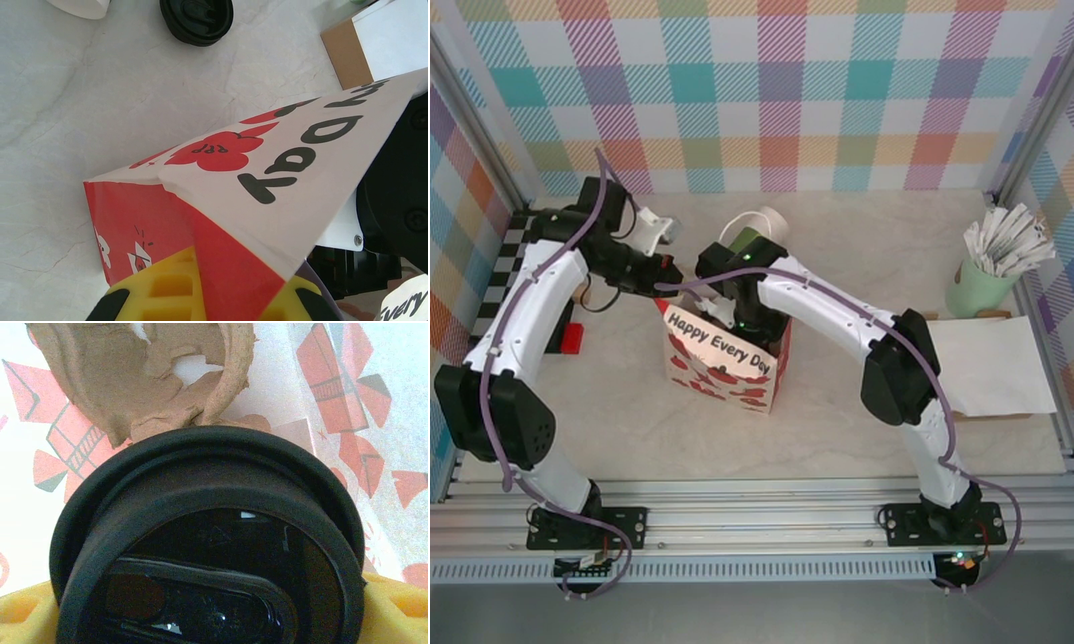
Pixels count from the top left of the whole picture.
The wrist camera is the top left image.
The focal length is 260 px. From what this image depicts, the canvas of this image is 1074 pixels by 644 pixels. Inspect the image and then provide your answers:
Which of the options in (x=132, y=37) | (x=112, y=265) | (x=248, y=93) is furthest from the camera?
(x=248, y=93)

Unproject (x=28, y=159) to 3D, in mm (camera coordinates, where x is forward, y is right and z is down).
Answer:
(254, -178, -1)

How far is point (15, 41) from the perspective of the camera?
9.92 inches

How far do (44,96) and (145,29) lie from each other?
0.454 ft

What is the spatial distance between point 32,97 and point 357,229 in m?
0.300

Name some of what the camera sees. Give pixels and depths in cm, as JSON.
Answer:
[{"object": "loose black lid disc", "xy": [196, 19], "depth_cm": 32.2}]

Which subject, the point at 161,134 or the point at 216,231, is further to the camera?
the point at 161,134

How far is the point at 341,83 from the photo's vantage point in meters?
0.472

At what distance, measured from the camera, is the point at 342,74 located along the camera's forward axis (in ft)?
1.513

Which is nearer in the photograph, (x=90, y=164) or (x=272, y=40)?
(x=90, y=164)

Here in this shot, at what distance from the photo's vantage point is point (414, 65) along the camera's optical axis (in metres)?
0.505

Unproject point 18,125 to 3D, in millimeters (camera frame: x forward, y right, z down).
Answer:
(251, -186, -35)

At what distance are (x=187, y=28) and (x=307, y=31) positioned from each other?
9.66 inches

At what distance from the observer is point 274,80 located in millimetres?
403

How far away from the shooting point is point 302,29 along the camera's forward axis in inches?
17.09

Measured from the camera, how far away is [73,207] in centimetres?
27.1

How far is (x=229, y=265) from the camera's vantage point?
64 millimetres

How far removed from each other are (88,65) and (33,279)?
22.4 centimetres
